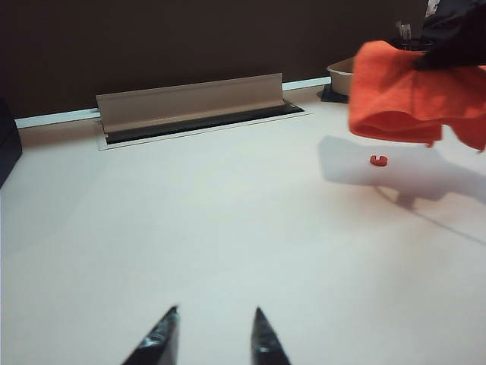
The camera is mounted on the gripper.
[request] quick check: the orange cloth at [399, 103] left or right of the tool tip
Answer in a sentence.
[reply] Compared with the jaws, the orange cloth at [399, 103] is off to the right.
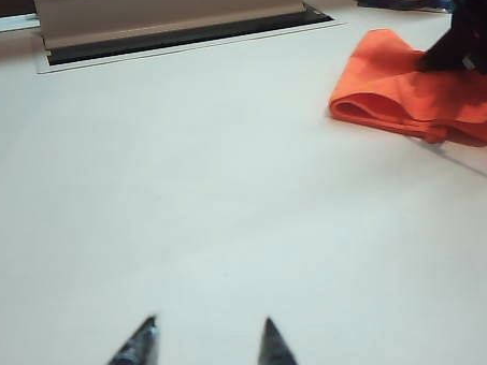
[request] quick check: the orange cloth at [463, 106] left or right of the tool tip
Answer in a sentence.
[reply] Compared with the jaws, the orange cloth at [463, 106] is off to the right.
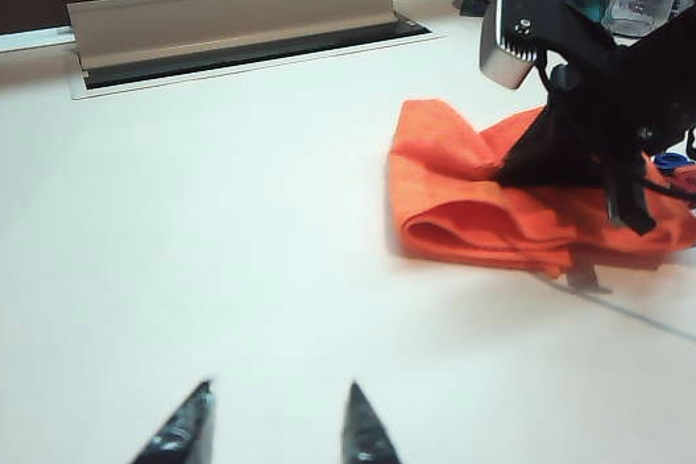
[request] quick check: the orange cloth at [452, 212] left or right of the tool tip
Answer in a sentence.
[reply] Compared with the jaws, the orange cloth at [452, 212] is off to the right.
